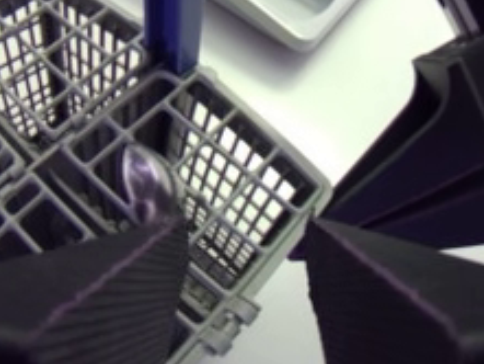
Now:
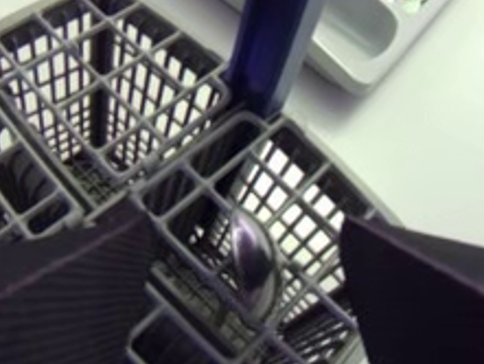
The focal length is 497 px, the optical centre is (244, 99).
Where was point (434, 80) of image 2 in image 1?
[383, 33]
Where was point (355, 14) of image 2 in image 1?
out of view
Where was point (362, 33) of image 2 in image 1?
out of view
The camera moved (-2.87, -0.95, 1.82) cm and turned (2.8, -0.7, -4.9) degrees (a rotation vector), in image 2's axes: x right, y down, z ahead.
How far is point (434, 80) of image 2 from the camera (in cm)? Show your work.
Same point in image 1: (383, 33)
Lens distortion: too large to triangulate
Depth ≈ 36.9 cm
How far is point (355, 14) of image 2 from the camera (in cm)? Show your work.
Same point in image 1: out of view, so can't triangulate
Depth ≈ 36.5 cm
